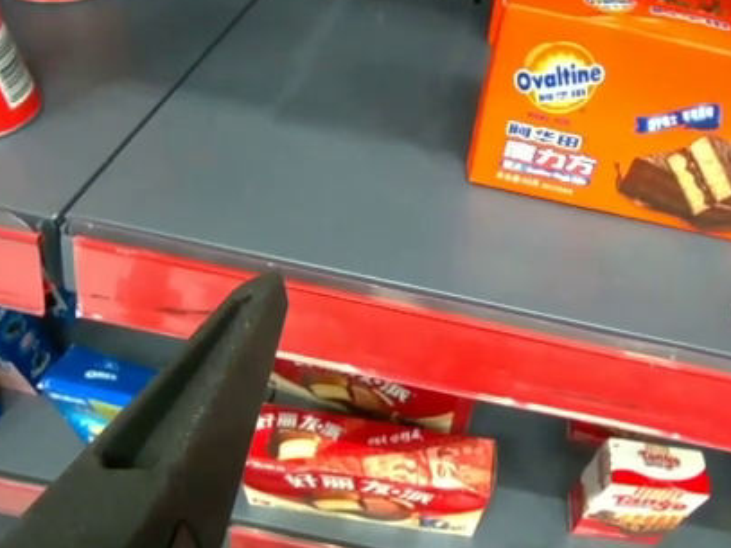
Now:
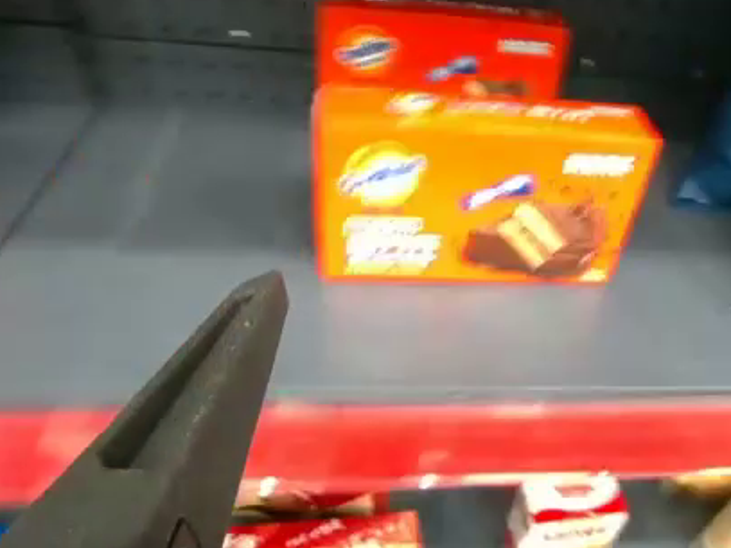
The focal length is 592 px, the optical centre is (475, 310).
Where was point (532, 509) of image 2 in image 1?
[613, 468]
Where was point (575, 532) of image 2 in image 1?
[650, 502]
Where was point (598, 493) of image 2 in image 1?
[684, 468]
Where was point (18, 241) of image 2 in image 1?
[184, 93]
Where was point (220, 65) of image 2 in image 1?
out of view
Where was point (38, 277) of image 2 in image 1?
[198, 130]
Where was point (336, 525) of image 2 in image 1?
[416, 435]
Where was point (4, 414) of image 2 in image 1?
[153, 251]
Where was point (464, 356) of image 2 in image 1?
[599, 291]
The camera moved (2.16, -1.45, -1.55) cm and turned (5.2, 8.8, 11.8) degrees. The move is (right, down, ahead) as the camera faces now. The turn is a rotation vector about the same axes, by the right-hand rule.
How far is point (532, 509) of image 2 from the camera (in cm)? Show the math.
Match in image 1: (613, 468)
Lens distortion: small
With the camera's turn undone = (613, 468) rotated by (-5.2, -8.8, -11.8) degrees = (557, 499)
Disparity in x = 557 - 532 = 25 px
Pixels from centre = 557 - 475 = 82 px
Depth = (focal length * move right - pixels from centre * move ahead) / disparity = (592 * 2.16 - 82 * (-1.55)) / 25 = (1278.72 - (-127.1)) / 25 = 1405.82 / 25 = 56.2 cm
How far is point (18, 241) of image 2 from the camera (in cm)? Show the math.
Match in image 1: (184, 93)
Lens distortion: small
With the camera's turn undone = (184, 93) rotated by (-5.2, -8.8, -11.8) degrees = (34, 211)
Disparity in y = 211 - 241 = -30 px
Pixels from centre = 211 - 310 = -99 px
Depth = (focal length * move down - pixels from centre * move ahead) / disparity = (592 * (-1.45) - (-99) * (-1.55)) / (-30) = (-858.4 - 153.45) / (-30) = -1011.85 / (-30) = 33.7 cm
